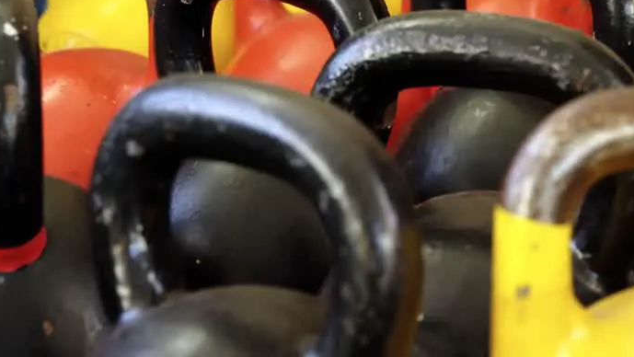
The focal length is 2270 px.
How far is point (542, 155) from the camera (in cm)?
106.6
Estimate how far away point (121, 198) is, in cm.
114.1
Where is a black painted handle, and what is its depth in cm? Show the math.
Location: (282, 155)
Edges: (101, 143), (420, 257)
Apparent size = √((420 - 101)² + (257 - 143)²) = 339 px
Actual size ≈ 15.9 cm
Depth = focal length · actual size / apparent size = 2270 · 15.9 / 339 = 106.5 cm
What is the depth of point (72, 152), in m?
1.565
